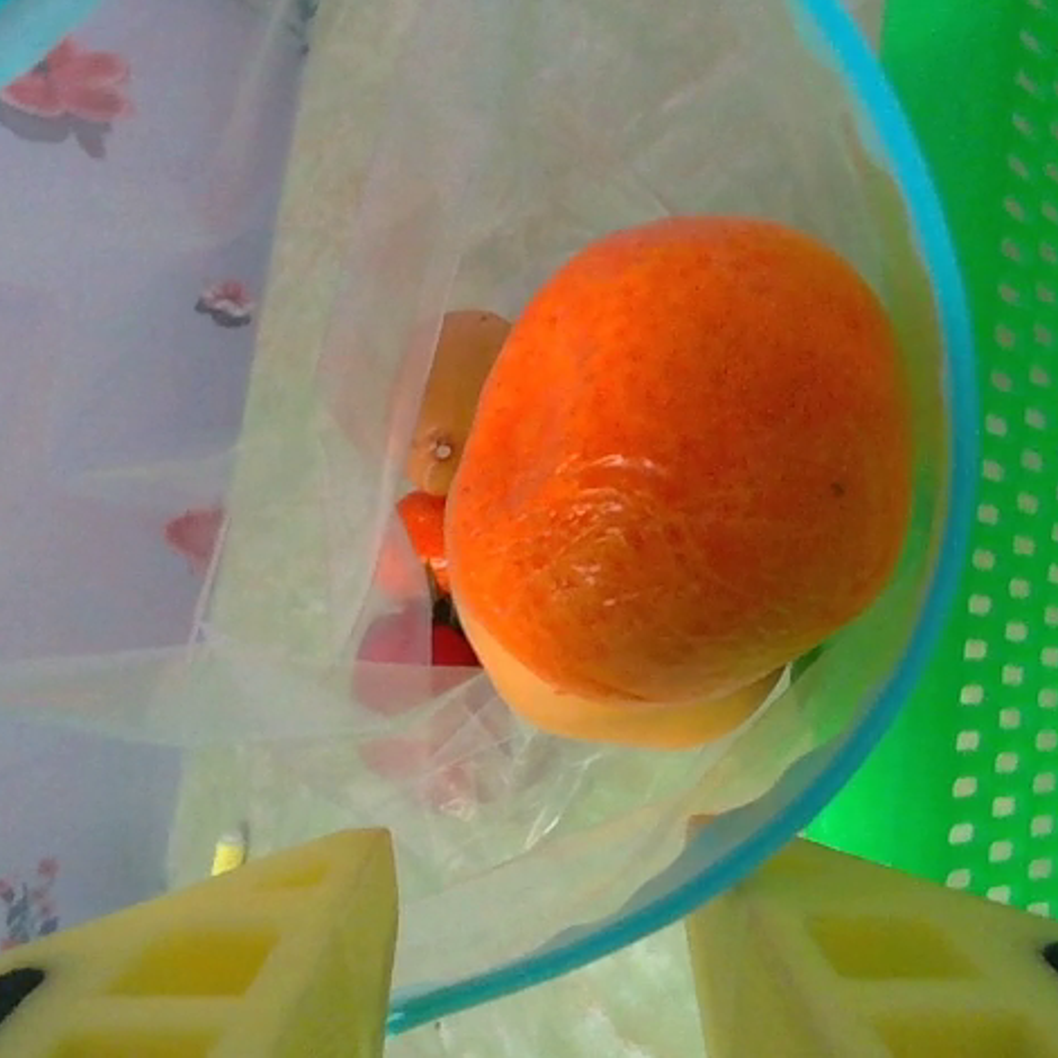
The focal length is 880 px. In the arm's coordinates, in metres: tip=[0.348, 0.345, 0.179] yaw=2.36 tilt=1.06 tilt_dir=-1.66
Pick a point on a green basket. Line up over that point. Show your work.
Green basket: at (1052, 777)
Spot straight below the gripper: (859, 832)
Error right in the image ~ 0.014 m
Error up in the image ~ 0.007 m
Image right, in the arm's axes = (cos(yaw), sin(yaw)) = (cos(2.36), sin(2.36)) = (-0.710, 0.704)
Image up, in the arm's axes = (-sin(yaw), cos(yaw)) = (-0.704, -0.710)
Move = error right * image right + error up * image up = 0.014 * (-0.710, 0.704) + 0.007 * (-0.704, -0.710) = (-0.015, 0.005) m
Target = tip + move = (0.348, 0.345) + (-0.015, 0.005) = (0.333, 0.350) m
Length of the move = sqrt((-0.015)**2 + 0.005**2) = 0.016 m
Lined up before moving (within 0.02 m)? 0.016 < 0.02, so yes
